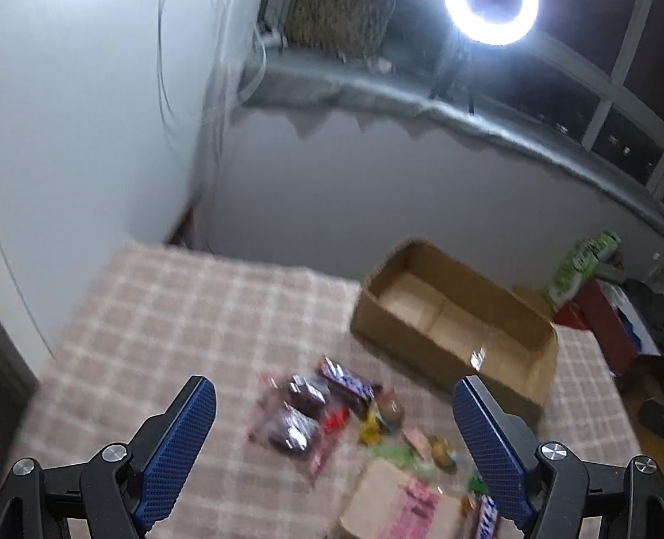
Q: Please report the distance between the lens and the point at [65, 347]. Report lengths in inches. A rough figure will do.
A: It's roughly 12 in from the lens.
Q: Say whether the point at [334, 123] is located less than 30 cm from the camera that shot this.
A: no
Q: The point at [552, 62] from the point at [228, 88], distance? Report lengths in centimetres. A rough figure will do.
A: Straight line: 144 cm.
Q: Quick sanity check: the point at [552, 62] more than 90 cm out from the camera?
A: yes
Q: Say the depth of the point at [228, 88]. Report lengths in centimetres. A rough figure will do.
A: It's 68 cm away.
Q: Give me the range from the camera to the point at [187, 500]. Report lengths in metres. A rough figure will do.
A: Estimated at 0.23 m.
